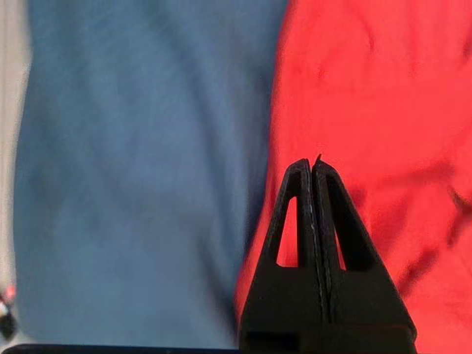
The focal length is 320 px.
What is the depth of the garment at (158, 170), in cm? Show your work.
Physical size ≈ 16.1 cm
Edges: (16, 160), (264, 179)
Size in the image = √((264 - 16)² + (179 - 160)²) = 249 px
Distance from the camera = focal length × physical size / size in the image = 320 × 16.1 / 249 = 20.7 cm
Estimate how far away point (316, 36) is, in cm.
22.4
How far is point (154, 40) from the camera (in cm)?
20.0
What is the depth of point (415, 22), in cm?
23.2
